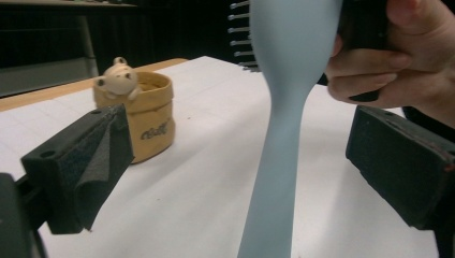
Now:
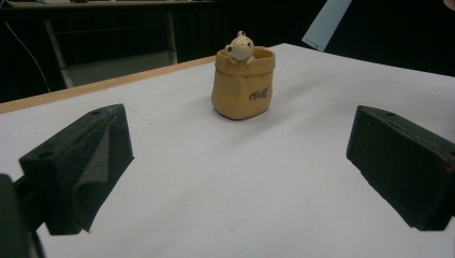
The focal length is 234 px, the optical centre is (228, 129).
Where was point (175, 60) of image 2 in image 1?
[95, 69]
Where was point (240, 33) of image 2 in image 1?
[118, 61]
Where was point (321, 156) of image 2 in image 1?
[226, 207]
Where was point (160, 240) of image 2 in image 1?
out of view
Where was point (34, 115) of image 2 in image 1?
out of view
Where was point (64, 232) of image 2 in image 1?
on the gripper
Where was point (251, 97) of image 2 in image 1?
[144, 136]
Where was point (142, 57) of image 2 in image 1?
[51, 66]
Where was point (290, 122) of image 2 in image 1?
[196, 159]
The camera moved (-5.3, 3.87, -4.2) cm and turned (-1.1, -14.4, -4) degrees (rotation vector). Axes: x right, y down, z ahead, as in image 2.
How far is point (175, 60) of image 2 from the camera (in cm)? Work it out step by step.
In image 1: (95, 69)
Lens distortion: small
With the camera's turn undone = (95, 69) rotated by (1.1, 14.4, 4) degrees = (168, 64)
Parallax in x = 168 − 175 = -7 px, too small to triangulate
Depth by eye ≈ 183.0 cm
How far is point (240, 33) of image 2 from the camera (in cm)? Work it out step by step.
In image 1: (118, 61)
Lens distortion: small
With the camera's turn undone = (118, 61) rotated by (1.1, 14.4, 4) degrees = (188, 56)
Parallax in x = 188 − 240 = -52 px
Pixels from centre = 188 − 228 = -40 px
Depth = (focal length × move right − pixels from centre × move ahead) ÷ parallax = (234 × (-5.3) − (-40) × (-4.2)) ÷ (-52) = (-1240.2 − 168) ÷ (-52) = -1408.2 ÷ (-52) = 27.1 cm
